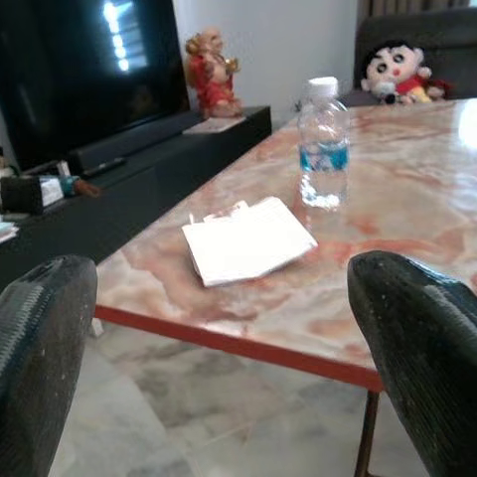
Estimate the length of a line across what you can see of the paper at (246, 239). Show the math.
Real size ≈ 11.1 cm
Opposite edges: (193, 263), (296, 219)
Size in pixels = √((296 − 193)² + (263 − 219)²) = 112 px
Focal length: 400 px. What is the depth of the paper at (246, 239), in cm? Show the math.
Depth = focal length × real size / size in pixels = 400 × 11.1 / 112 = 39.6 cm
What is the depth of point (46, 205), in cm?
116.5
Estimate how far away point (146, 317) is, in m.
0.347
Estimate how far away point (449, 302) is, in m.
0.068
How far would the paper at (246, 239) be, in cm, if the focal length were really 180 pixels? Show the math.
Depth = focal length × real size / size in pixels = 180 × 11.1 / 112 = 17.8 cm
